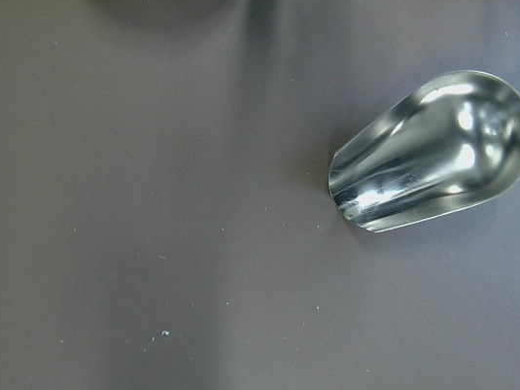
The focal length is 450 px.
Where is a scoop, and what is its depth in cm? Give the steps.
Location: (452, 146)
Edges: (436, 79), (478, 203)
Size in pixels = √((478 − 436)² + (203 − 79)²) = 131 px
Real size ≈ 9.7 cm
Depth = focal length × real size / size in pixels = 450 × 9.7 / 131 = 33.3 cm
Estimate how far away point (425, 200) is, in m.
0.34
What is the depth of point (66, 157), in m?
0.35
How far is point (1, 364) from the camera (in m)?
0.34
